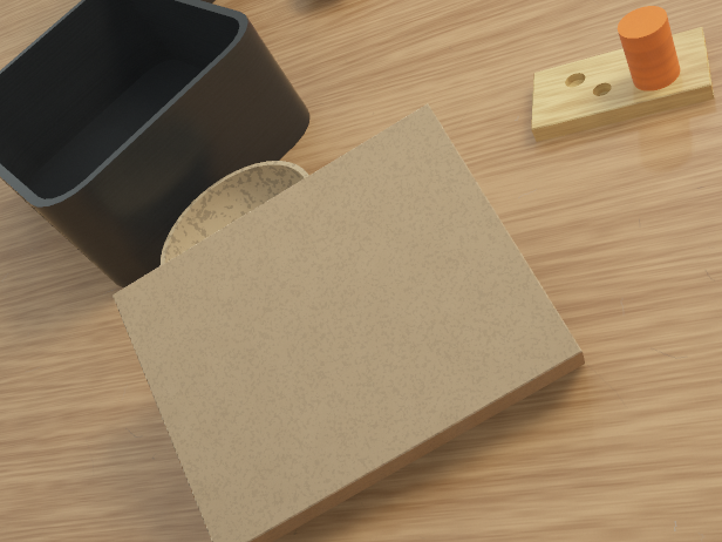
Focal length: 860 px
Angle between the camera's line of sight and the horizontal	41 degrees
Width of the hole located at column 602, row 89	0.9 cm
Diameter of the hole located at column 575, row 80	1.0 cm
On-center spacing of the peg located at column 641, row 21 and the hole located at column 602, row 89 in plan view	2.5 cm
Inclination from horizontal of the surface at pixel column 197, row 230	68 degrees
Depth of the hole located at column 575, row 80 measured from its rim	0.4 cm
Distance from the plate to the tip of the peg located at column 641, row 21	3.0 cm
